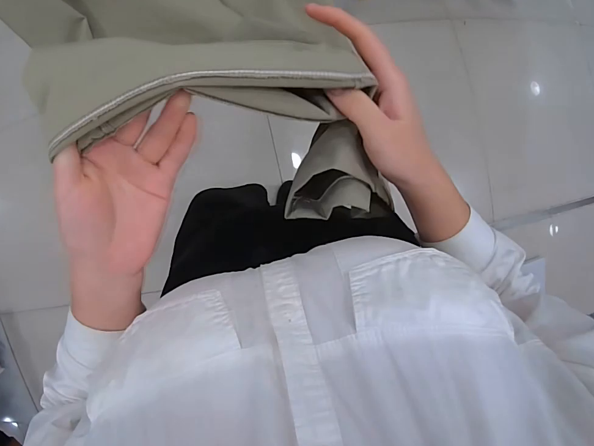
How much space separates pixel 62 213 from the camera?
7.67 inches

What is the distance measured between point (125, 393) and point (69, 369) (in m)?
0.139

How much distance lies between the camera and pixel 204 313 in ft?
0.628

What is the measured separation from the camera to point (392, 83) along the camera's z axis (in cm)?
22.8

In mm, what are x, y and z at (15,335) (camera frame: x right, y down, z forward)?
(-1370, 564, 1409)

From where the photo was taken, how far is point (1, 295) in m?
1.425

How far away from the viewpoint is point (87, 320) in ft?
0.794

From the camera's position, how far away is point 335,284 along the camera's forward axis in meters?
0.212

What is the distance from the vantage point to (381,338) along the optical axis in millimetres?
180

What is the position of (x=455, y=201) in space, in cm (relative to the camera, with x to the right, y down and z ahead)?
(12.9, -1.7, 28.3)

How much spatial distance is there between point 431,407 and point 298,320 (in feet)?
0.292

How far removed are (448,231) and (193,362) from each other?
0.219 metres

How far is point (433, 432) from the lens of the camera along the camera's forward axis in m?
0.145

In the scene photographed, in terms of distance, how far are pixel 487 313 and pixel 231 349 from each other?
5.72 inches

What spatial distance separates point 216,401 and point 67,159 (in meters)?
0.161

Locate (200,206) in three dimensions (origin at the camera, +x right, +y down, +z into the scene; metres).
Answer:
(-0.200, -0.034, 0.762)

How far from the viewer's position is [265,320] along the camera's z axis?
201 mm
